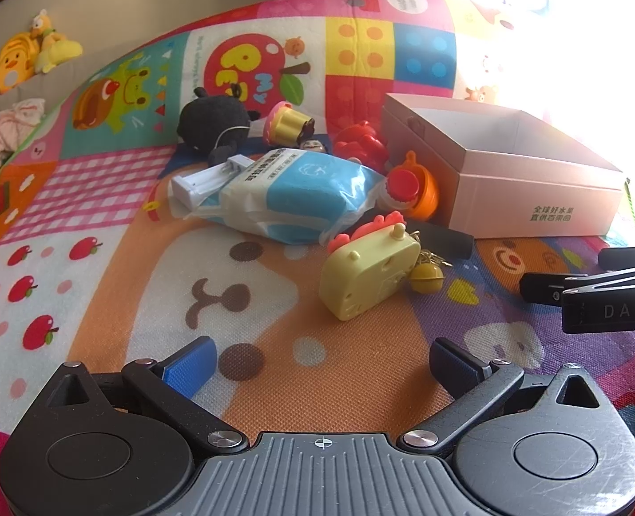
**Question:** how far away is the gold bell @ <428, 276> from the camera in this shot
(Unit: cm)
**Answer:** About 17.3 centimeters

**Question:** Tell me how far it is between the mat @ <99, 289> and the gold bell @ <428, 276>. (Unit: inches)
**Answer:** About 8.1 inches

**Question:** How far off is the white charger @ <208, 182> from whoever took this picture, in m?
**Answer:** About 0.278 meters

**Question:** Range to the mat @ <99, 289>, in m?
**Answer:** About 0.188 meters

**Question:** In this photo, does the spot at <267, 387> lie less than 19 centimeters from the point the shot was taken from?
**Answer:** Yes

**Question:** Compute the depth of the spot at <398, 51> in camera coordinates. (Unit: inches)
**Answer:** About 15.7 inches

